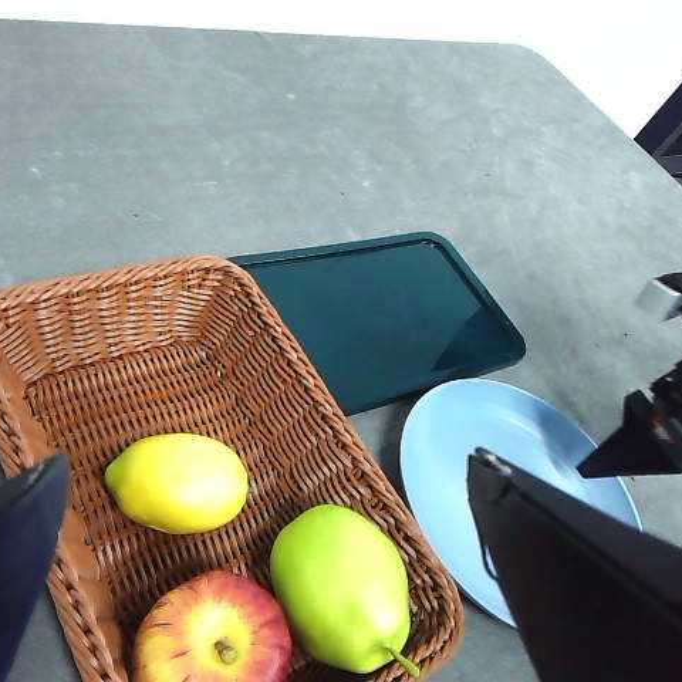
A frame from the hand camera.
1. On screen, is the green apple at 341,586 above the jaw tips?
No.
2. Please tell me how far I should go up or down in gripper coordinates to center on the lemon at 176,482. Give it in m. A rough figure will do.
The up/down move of the end effector in its own frame that lines it up with the lemon at 176,482 is 0.12 meters down.
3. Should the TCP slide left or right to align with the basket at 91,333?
Left, I think.
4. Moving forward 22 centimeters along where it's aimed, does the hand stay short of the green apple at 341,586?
no
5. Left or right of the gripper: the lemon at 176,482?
Left, judging by the image.
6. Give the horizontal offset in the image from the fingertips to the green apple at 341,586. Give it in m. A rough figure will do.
Estimate: 0.04 meters right.
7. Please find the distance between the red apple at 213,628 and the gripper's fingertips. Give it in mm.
The fingertips are 195 millimeters from the red apple at 213,628.
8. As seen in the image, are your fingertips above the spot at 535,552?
Yes.
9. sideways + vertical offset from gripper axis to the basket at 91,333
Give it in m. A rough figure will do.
Aligning the claw with the basket at 91,333 in the gripper frame takes 0.12 meters left and 0.07 meters down.
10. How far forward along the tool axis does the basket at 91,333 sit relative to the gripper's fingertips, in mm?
Estimated 292 millimeters.
